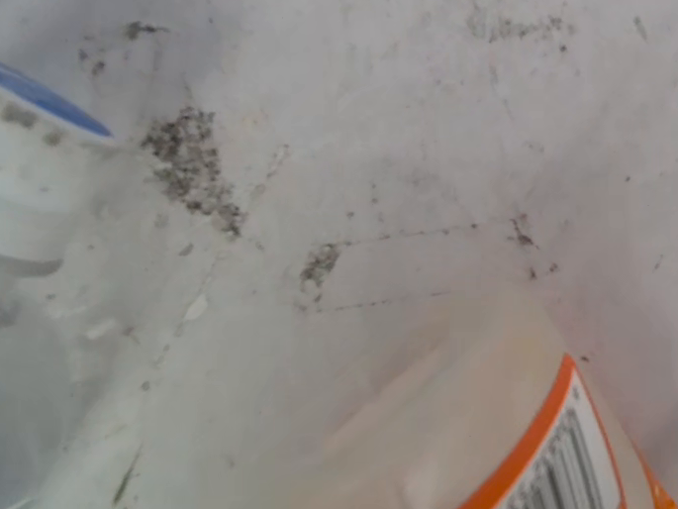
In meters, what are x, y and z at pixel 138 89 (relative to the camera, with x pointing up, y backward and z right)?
(0.033, -0.155, -0.039)

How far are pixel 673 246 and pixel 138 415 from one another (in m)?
0.115

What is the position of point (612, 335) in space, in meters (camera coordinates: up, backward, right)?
(-0.016, -0.130, 0.056)

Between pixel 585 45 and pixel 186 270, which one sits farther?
pixel 186 270

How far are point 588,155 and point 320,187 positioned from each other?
0.056 m

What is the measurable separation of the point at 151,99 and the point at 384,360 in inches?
2.76

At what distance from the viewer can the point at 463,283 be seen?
13.8 centimetres

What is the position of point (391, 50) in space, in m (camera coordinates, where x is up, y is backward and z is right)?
(0.040, -0.142, 0.012)

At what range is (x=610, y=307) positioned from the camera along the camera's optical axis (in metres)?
0.130

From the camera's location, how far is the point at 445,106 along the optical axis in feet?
0.455

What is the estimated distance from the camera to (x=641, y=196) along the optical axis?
0.128 m

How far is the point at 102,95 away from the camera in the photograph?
15.7 centimetres

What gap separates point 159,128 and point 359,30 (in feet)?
0.149

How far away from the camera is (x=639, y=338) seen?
0.128 metres

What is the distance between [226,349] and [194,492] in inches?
1.09

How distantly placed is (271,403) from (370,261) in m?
0.034

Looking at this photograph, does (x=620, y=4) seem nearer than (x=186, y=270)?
Yes

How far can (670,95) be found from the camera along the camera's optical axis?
126mm

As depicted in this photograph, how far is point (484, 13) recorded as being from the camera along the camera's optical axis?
0.447 ft

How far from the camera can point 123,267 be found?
0.156m
